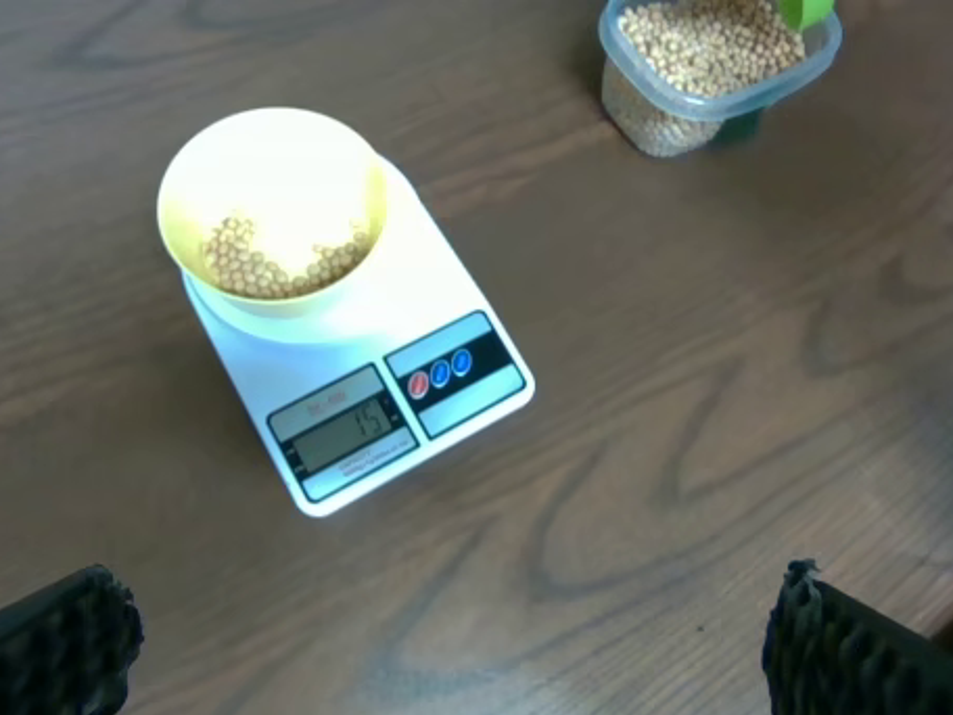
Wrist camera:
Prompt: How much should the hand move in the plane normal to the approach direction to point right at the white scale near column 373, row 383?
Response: left by 1.9in, then down by 3.9in

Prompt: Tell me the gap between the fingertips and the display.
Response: 11.2in

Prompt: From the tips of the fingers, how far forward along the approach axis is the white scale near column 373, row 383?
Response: 10.7in

